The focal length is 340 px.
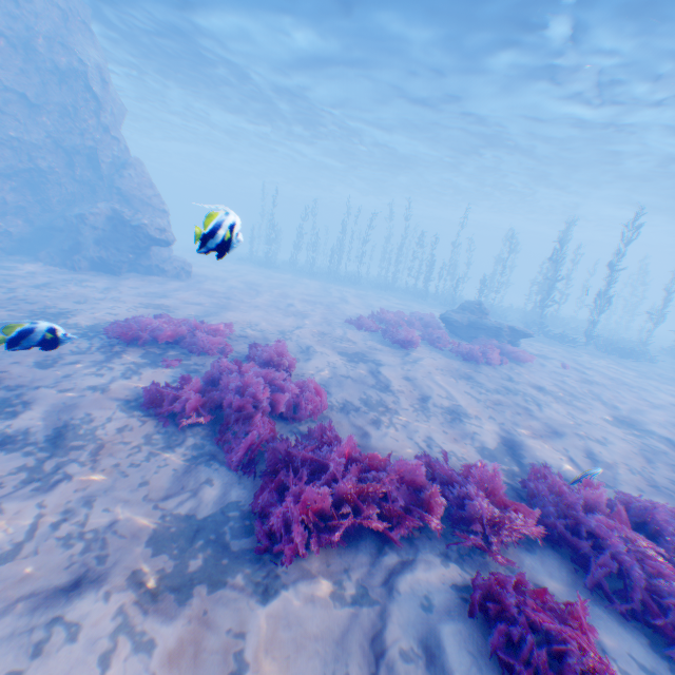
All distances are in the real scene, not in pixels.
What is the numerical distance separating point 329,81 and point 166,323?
19.7 m

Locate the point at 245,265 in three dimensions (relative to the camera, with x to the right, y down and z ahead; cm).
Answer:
(-873, -684, 3194)

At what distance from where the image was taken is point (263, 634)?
2.82 metres

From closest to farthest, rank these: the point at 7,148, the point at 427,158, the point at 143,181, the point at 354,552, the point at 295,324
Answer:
the point at 354,552 → the point at 295,324 → the point at 7,148 → the point at 143,181 → the point at 427,158

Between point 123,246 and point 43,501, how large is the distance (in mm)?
15354

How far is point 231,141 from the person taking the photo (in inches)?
1559

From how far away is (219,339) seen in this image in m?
8.89

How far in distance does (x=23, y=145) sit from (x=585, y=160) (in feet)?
115

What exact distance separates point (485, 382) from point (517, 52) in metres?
14.9

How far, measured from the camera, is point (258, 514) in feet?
12.5

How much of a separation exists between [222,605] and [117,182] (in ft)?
70.6

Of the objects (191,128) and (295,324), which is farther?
(191,128)

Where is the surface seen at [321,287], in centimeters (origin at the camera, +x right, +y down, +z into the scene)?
(-126, -387, 2605)

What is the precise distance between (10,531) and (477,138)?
101ft

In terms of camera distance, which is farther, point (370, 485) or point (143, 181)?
point (143, 181)

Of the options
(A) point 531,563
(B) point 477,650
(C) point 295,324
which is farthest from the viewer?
(C) point 295,324

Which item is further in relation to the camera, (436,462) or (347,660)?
(436,462)

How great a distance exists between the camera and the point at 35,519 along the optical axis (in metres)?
3.44

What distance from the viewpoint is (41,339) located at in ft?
15.2

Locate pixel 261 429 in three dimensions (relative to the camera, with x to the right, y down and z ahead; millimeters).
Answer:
(-1156, 1395, 5102)

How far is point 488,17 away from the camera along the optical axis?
13.1m

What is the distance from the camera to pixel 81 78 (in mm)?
16297

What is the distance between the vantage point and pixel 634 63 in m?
14.2
